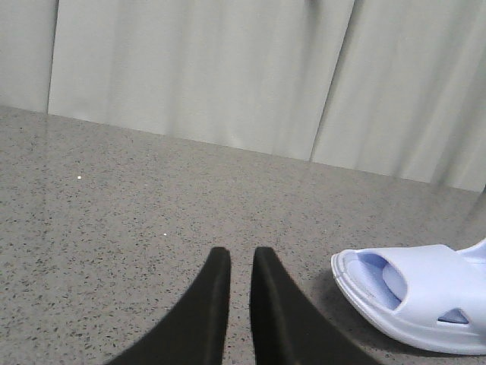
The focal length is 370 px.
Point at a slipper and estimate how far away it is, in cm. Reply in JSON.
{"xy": [421, 294], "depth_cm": 28.5}
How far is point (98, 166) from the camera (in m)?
0.46
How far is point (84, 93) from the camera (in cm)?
57.1
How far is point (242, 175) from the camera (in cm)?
54.3
